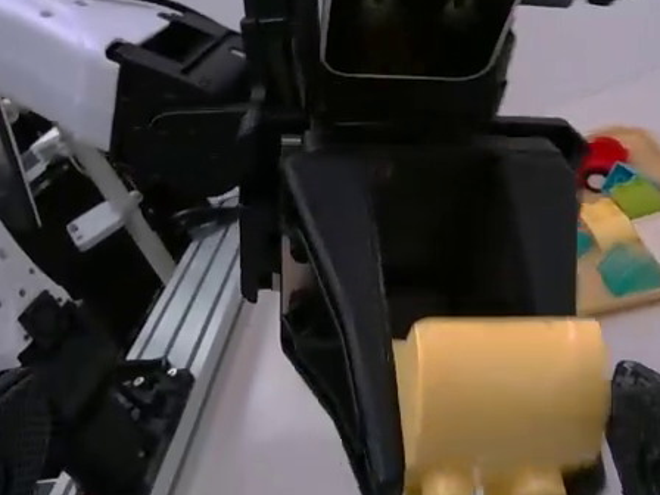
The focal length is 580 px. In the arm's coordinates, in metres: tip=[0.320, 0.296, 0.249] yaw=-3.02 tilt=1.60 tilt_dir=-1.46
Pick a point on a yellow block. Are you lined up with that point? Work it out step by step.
Yellow block: at (503, 408)
Going straight down, the gripper lands at: (358, 456)
Offset right in the picture ≈ 0.027 m
Offset up in the picture ≈ -0.004 m
Picture right, in the arm's axes = (cos(yaw), sin(yaw)) = (cos(-3.02), sin(-3.02)) = (-0.993, -0.121)
Picture up, in the arm's axes = (-sin(yaw), cos(yaw)) = (0.121, -0.993)
Move = offset right · picture right + offset up · picture up = 0.027 · (-0.993, -0.121) + (-0.004) · (0.121, -0.993) = (-0.027, 0.001) m
New position = tip + move = (0.320, 0.296) + (-0.027, 0.001) = (0.293, 0.297) m
Distance to move = √((-0.027)² + 0.001²) = 0.027 m
Lined up (within 0.02 m)? 0.027 ≥ 0.02, so no
